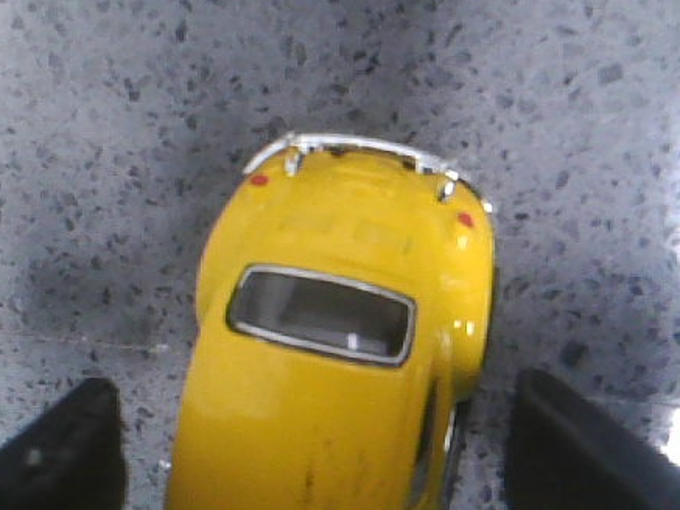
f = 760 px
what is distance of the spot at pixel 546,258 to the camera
around 12.7 centimetres
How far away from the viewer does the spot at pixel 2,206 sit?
around 14.6 centimetres
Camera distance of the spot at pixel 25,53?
around 13.9 centimetres
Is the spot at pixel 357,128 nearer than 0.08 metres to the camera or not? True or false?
false
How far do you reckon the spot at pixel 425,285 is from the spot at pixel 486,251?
around 1.4 centimetres
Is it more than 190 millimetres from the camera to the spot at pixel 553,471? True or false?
false
